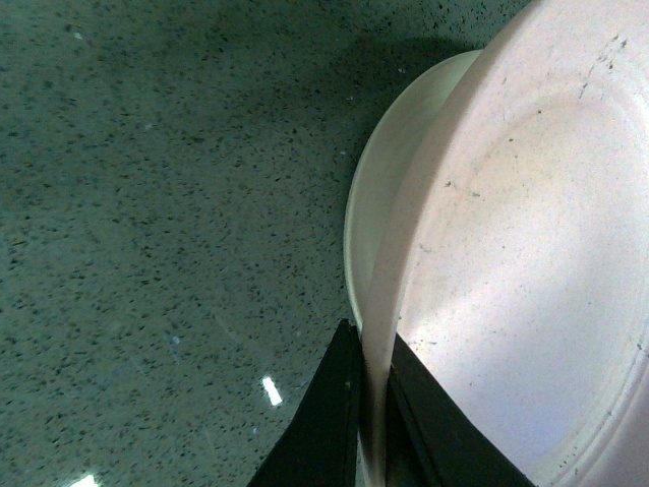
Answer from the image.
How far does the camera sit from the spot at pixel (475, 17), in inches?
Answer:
10.6 in.
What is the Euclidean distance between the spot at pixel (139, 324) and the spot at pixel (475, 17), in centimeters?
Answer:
27.5 cm.
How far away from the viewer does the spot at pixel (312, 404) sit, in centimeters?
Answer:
7.0 cm.
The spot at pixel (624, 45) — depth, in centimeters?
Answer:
12.6 cm.
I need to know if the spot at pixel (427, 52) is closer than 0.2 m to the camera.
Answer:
No.
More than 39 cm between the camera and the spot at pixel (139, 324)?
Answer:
No.
